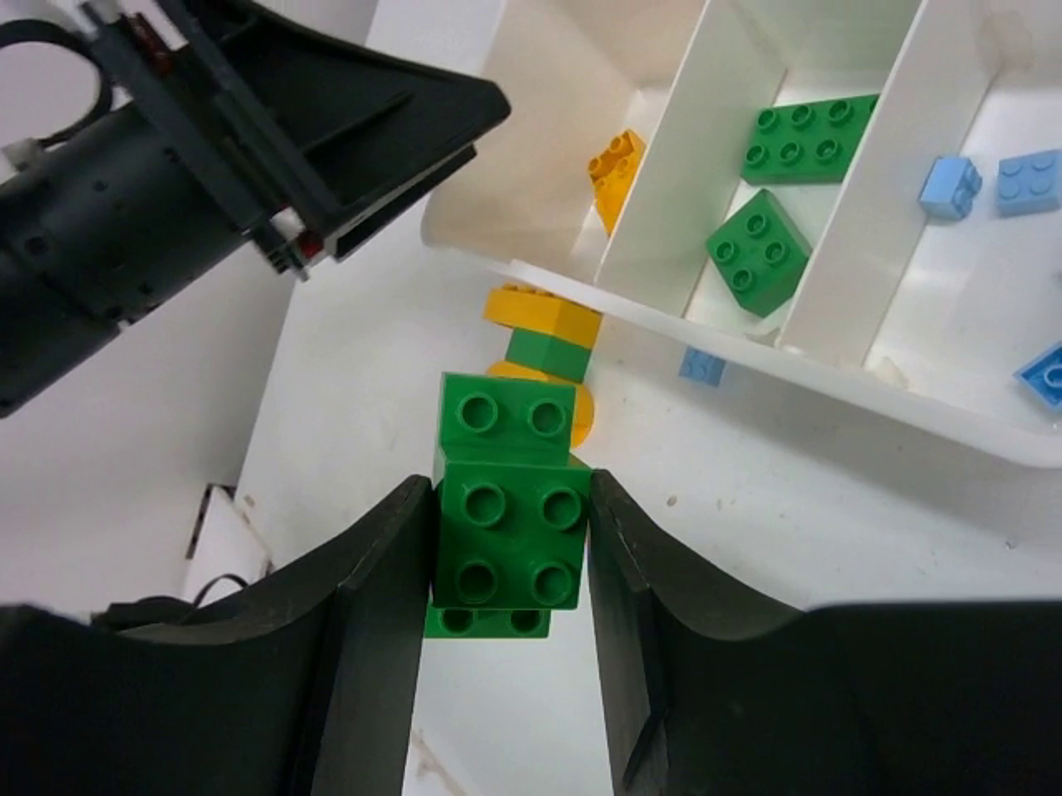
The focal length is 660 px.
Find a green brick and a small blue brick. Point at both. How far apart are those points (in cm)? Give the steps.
Green brick: pixel (760, 252), depth ≈ 26.1 cm
Small blue brick: pixel (1034, 372), depth ≈ 20.0 cm
Difference across the image ≈ 8.1 cm
Depth difference = 26.1 - 20.0 = 6.1 cm
Total distance = √(difference across the image² + depth difference²) = √(8.1² + 6.1²) = 10.1 cm
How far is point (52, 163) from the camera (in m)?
0.198
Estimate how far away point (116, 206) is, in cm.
20.0
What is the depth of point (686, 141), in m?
0.266
